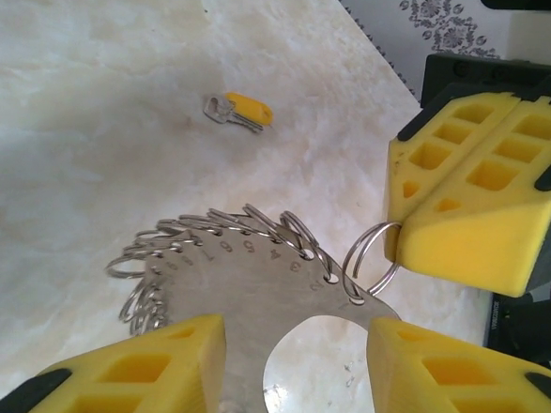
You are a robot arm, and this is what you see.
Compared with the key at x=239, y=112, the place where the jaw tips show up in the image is lower.
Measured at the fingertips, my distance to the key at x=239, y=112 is 10 inches.
